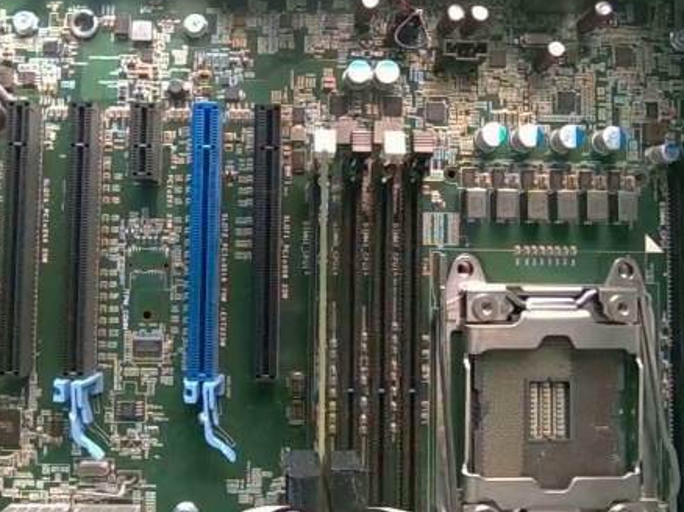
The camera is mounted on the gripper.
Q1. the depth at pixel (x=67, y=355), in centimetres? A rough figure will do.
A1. About 20 cm

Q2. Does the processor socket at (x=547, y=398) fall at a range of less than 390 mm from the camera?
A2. Yes

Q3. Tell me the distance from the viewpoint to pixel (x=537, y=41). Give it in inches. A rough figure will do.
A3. About 9 in

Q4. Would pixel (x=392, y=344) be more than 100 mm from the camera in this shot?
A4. Yes

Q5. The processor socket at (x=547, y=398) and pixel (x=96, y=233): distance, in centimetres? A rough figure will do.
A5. About 16 cm

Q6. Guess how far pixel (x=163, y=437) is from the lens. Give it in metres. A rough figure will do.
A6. About 0.20 m

